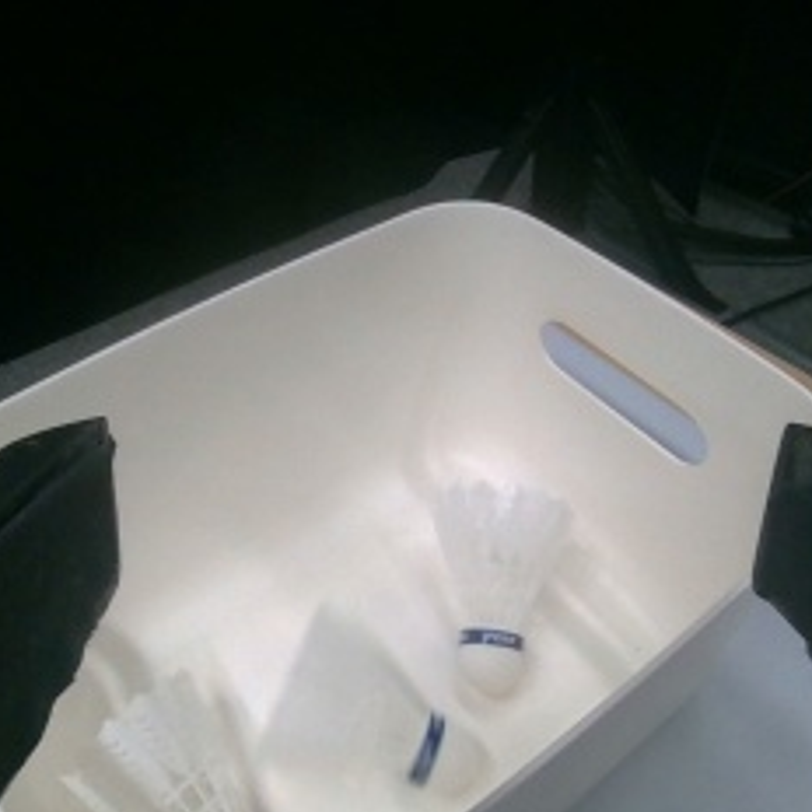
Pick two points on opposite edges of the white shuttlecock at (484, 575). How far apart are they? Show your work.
Actual span ≈ 8.8 cm
Opposite edges: (458, 668), (509, 489)
Span in pixels = sqrt((509 - 458)^2 + (668 - 489)^2) = 186 px
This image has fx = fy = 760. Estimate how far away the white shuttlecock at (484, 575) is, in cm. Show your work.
Depth = focal length * actual span / span in pixels = 760 * 8.8 / 186 = 36.0 cm
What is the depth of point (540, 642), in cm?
32.5
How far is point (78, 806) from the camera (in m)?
0.255
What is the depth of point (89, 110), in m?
1.132
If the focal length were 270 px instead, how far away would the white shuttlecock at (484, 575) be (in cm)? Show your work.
Depth = focal length * actual span / span in pixels = 270 * 8.8 / 186 = 12.8 cm
